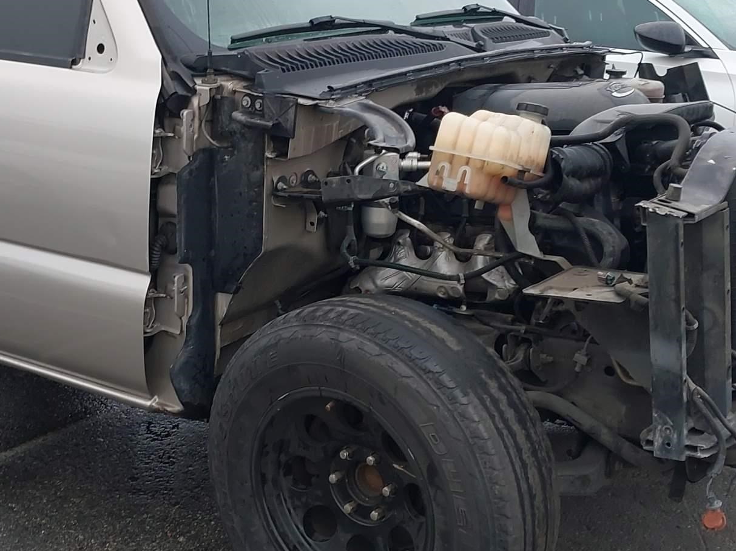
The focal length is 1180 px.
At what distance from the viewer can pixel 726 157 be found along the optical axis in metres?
2.85

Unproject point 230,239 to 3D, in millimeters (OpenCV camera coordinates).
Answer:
(-369, -98, 3155)

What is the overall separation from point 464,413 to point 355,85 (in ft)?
3.11

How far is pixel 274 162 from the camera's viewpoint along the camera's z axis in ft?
10.2

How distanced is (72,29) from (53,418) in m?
1.83

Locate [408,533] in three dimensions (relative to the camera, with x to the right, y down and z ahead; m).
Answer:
(0.10, 0.64, 2.97)

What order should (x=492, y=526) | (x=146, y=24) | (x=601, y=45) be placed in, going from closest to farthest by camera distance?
(x=492, y=526), (x=146, y=24), (x=601, y=45)

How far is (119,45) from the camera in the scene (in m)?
3.20

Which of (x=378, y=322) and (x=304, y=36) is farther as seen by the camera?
(x=304, y=36)

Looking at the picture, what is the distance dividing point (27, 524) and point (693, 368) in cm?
213

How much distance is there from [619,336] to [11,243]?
177cm

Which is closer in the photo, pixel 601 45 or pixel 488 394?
pixel 488 394

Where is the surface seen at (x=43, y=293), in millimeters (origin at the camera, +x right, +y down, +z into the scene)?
(-956, 54, 3423)

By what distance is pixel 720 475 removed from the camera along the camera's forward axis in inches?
133

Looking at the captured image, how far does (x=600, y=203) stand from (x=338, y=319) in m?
0.76

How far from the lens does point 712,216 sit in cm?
273

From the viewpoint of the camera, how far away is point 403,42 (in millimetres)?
3599

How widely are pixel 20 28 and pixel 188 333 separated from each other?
1.07 meters

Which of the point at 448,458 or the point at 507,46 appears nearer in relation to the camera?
the point at 448,458

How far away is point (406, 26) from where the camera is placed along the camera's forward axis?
3.70m

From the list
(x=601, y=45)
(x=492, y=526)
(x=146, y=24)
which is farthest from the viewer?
(x=601, y=45)

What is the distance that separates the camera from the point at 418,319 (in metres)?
2.92

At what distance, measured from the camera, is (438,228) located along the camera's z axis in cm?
332
